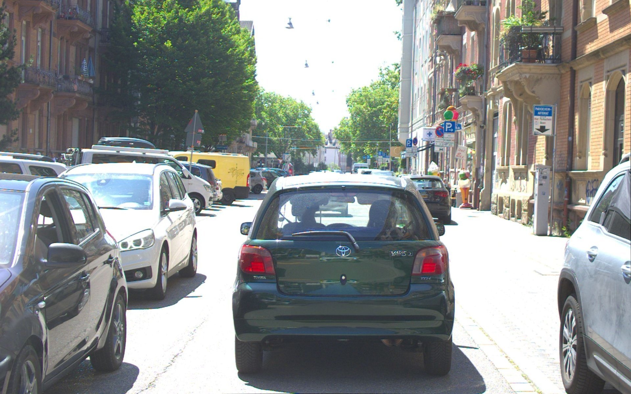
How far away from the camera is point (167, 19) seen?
61113mm

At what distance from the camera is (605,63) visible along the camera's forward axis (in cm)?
2520

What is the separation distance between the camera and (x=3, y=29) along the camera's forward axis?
35.7m

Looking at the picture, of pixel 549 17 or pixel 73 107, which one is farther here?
pixel 73 107

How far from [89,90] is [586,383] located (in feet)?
167

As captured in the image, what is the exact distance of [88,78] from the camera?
186ft

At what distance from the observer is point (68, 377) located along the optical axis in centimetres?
712

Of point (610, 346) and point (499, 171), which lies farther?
point (499, 171)

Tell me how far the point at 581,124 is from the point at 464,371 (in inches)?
779

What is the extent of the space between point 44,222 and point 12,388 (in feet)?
6.96

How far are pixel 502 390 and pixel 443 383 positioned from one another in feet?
1.37

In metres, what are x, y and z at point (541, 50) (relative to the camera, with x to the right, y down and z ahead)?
(5.79, -3.58, 28.56)

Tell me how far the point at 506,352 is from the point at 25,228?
4356 mm

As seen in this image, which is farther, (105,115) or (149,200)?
(105,115)

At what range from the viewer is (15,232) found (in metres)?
8.65

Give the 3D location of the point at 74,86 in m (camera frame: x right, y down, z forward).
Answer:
(-12.07, -5.35, 56.77)

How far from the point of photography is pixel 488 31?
4698 centimetres

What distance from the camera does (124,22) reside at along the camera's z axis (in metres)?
64.7

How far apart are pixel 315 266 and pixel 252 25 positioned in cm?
6858

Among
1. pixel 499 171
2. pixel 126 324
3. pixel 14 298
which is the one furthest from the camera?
pixel 499 171

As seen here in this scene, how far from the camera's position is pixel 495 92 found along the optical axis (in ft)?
140

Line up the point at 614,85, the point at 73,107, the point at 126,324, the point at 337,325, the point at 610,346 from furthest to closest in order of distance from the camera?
1. the point at 73,107
2. the point at 614,85
3. the point at 126,324
4. the point at 337,325
5. the point at 610,346

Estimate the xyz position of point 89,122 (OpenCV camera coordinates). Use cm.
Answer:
(-1269, -396, 6390)
